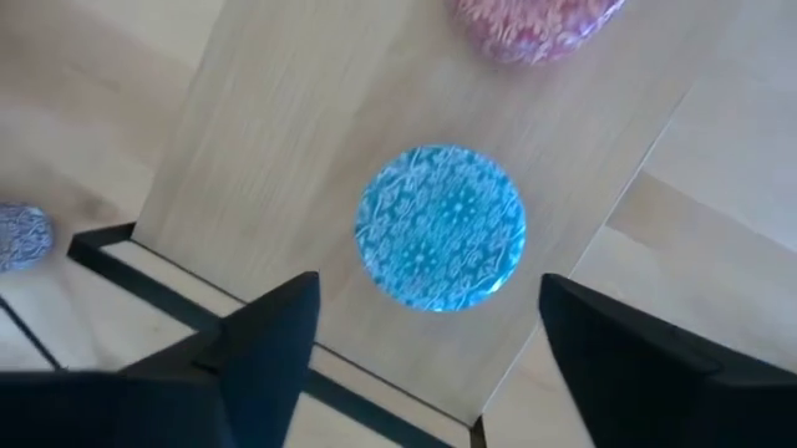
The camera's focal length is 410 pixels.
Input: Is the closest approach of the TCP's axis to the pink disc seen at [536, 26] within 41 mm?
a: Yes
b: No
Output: b
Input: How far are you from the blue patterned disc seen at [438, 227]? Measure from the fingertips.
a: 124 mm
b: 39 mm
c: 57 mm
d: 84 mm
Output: b
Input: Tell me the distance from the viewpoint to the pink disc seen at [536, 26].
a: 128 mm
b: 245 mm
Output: a
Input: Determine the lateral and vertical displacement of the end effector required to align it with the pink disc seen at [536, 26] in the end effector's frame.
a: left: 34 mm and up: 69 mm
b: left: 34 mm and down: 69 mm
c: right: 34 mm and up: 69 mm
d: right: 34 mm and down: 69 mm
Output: c
